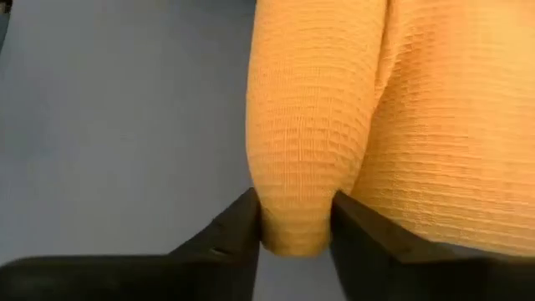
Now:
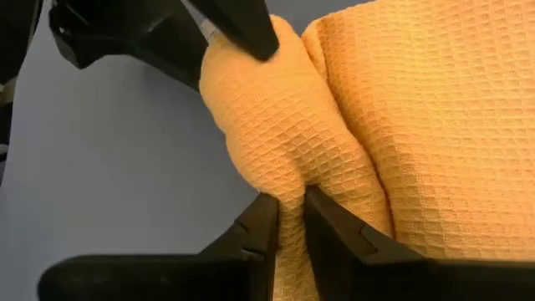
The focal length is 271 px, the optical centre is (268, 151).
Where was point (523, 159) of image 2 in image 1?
out of view
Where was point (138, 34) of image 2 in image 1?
out of view
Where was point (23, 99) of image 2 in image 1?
out of view
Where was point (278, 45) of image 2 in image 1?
out of view
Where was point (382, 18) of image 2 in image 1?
out of view
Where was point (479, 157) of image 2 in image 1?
out of view
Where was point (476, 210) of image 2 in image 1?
out of view
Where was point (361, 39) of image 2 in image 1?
out of view
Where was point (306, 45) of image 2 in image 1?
out of view
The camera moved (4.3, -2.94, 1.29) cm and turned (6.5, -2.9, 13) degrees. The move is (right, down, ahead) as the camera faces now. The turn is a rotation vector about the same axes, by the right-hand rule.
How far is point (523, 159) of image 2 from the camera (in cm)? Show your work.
Same point in image 1: out of view, so can't triangulate
Depth ≈ 7.6 cm
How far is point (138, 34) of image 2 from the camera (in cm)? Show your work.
Same point in image 1: out of view, so can't triangulate
Depth ≈ 11.8 cm
